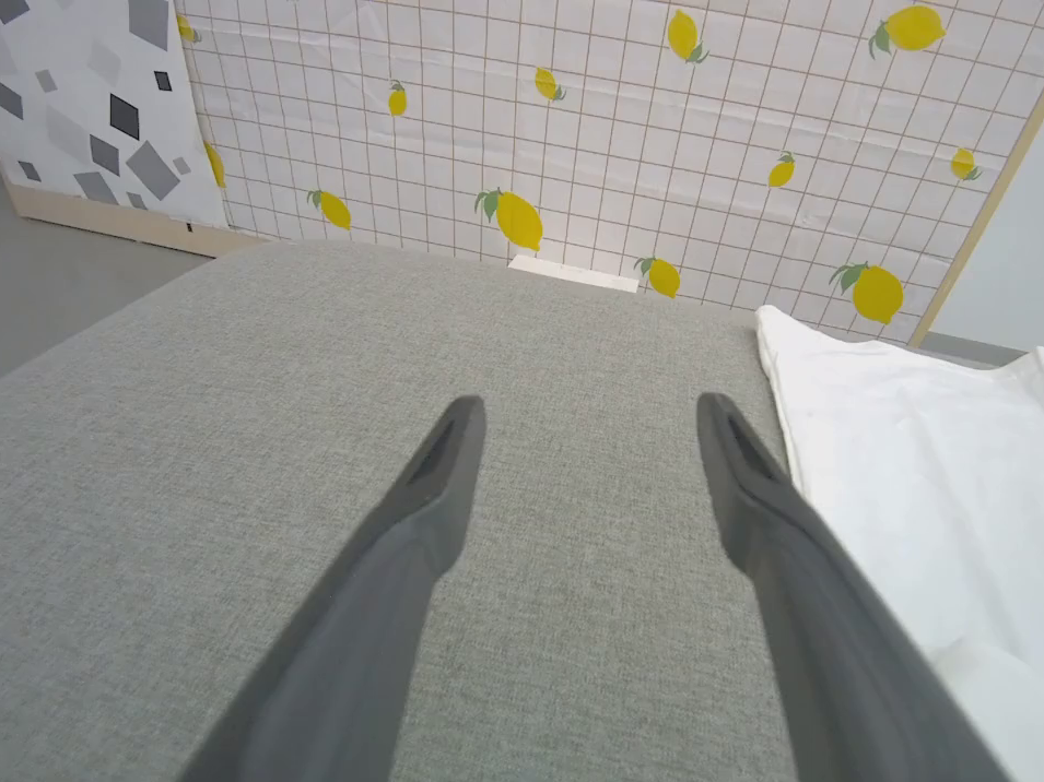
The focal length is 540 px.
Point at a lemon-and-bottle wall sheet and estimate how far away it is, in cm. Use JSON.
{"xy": [748, 145], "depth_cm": 76.9}
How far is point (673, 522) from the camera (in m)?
0.22
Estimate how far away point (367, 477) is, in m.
0.22
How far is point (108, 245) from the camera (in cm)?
110.5
